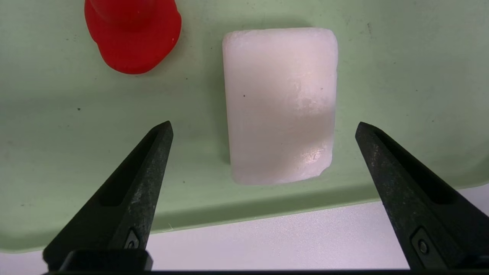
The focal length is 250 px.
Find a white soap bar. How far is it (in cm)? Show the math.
Position in the image: (279, 103)
Edge pixels: (279, 28), (286, 183)
Size in the image = √((286 - 279)² + (183 - 28)²) = 155 px
Real size ≈ 8.4 cm
Depth = focal length × real size / size in the image = 250 × 8.4 / 155 = 13.5 cm
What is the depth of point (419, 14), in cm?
14.8
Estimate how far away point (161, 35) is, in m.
0.12
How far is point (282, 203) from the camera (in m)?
0.17
